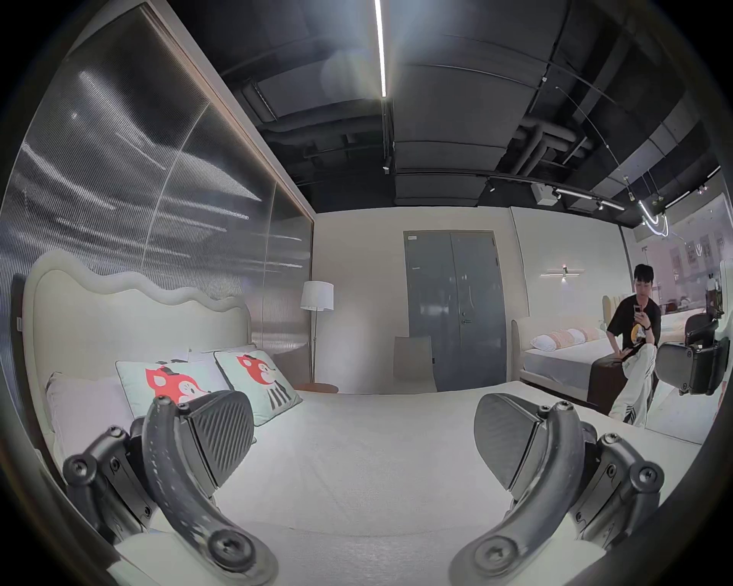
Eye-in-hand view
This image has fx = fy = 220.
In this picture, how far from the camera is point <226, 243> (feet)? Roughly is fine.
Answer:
approximately 4 ft
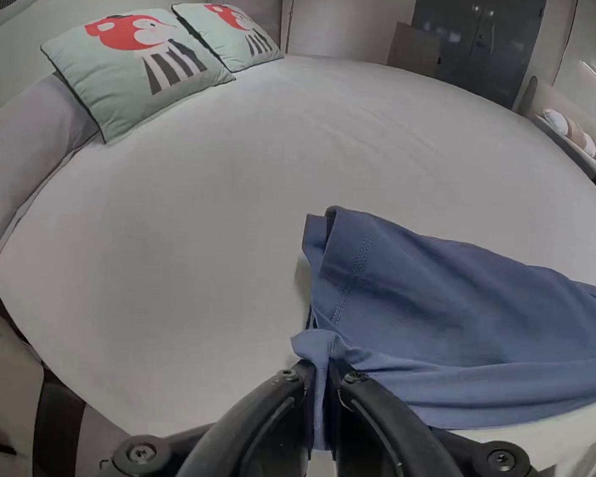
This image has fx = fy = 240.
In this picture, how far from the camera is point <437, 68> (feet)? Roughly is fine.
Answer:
approximately 4 ft
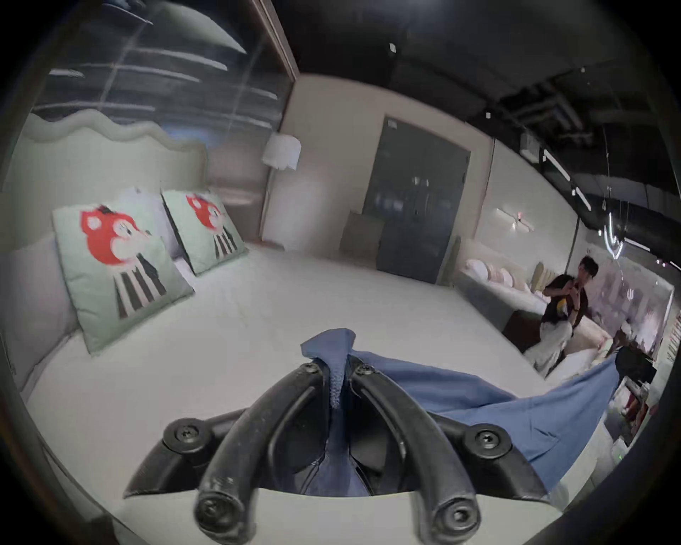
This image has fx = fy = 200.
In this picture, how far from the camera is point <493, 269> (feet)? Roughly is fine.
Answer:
approximately 8 ft
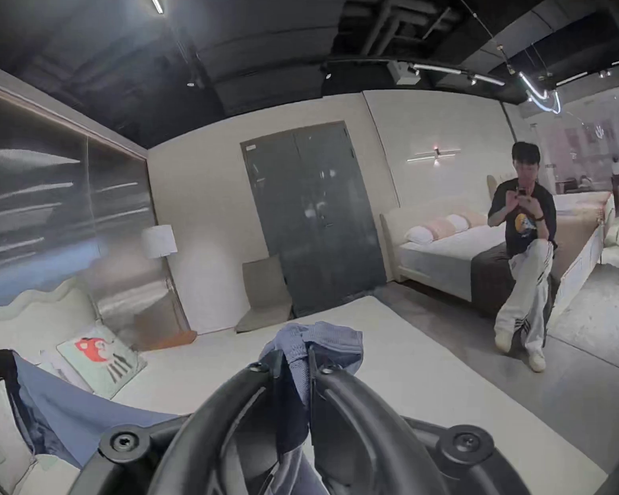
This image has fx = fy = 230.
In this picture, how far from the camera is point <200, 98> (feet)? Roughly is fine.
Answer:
approximately 8 ft
